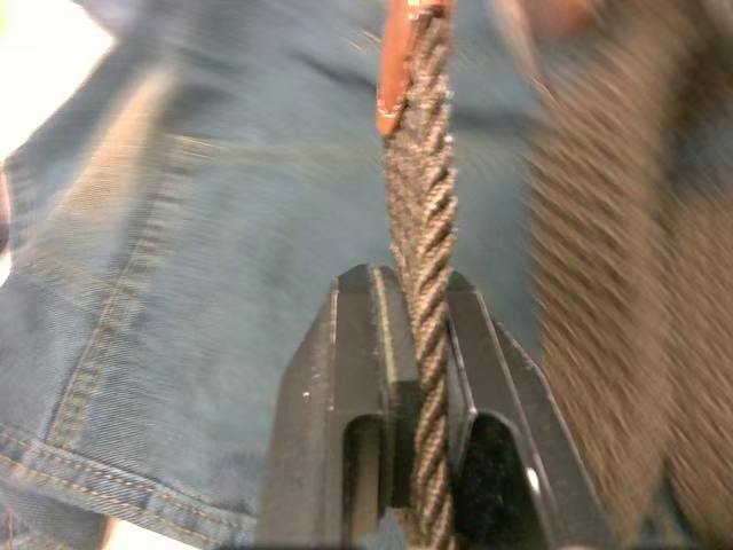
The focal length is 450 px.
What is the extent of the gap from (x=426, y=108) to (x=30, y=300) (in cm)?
20.1

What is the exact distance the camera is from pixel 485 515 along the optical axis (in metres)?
0.060

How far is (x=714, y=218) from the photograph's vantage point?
0.417 ft

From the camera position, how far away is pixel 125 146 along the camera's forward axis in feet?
0.701

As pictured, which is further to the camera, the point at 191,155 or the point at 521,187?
the point at 191,155

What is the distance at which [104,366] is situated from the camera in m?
0.186

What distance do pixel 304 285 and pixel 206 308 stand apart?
0.043 meters

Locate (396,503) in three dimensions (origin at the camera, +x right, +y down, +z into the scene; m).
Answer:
(0.005, 0.033, 0.063)

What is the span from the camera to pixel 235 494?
168mm

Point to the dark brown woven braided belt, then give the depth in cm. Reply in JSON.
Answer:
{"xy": [427, 285], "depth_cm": 6.6}

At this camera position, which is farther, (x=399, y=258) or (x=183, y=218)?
(x=183, y=218)

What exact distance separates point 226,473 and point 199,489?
12 millimetres

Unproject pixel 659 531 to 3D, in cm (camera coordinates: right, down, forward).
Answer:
(7.8, 6.7, 11.6)

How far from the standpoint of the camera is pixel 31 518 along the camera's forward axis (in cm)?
17.8

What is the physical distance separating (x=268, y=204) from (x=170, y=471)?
11.3 cm

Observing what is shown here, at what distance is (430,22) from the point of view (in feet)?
0.234

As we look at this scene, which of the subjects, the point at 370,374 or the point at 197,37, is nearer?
the point at 370,374

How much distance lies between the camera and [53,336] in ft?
0.623
